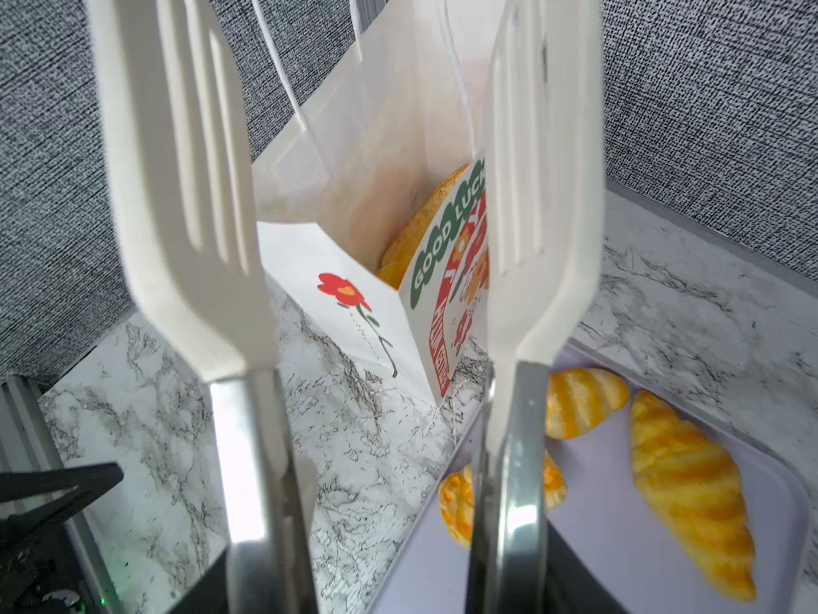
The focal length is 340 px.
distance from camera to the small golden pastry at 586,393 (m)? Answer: Its depth is about 0.324 metres.
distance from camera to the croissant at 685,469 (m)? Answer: Its depth is about 0.280 metres.
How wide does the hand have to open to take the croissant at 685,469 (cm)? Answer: 7.2 centimetres wide.
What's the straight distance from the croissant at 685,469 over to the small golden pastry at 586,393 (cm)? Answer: Close to 8.6 centimetres.
